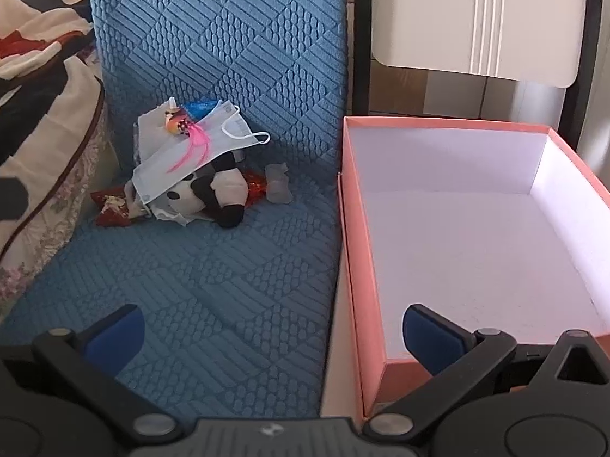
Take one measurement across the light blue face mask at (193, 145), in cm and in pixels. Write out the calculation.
Real span ~ 17.3 cm
Edge pixels: (132, 177), (244, 120)
Span in pixels = sqrt((244 - 132)**2 + (177 - 120)**2) = 126 px
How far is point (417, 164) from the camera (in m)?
0.517
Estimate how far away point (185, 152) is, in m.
0.512
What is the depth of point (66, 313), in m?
0.412
